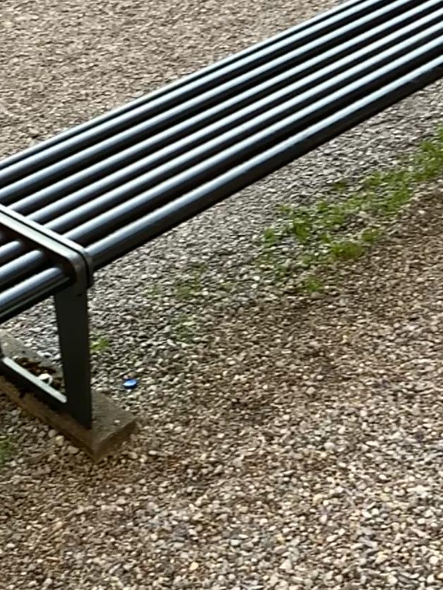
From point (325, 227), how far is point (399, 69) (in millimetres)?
485

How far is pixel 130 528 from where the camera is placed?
2.16 meters

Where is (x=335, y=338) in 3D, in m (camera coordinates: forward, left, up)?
(2.61, -0.27, -0.10)

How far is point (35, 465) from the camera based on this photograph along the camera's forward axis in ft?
7.69

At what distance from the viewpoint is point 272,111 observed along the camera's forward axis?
2543 millimetres

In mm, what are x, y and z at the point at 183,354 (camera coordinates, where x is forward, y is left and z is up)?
(2603, 89, -136)

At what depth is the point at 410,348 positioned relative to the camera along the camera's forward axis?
2547 millimetres

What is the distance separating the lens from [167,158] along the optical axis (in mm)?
2391

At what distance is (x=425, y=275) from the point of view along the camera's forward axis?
2791 millimetres

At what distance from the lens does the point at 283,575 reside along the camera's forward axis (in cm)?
201

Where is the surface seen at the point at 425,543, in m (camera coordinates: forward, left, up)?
(2.04, -0.37, -0.45)

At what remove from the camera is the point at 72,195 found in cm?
228

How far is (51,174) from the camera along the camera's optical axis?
93.8 inches
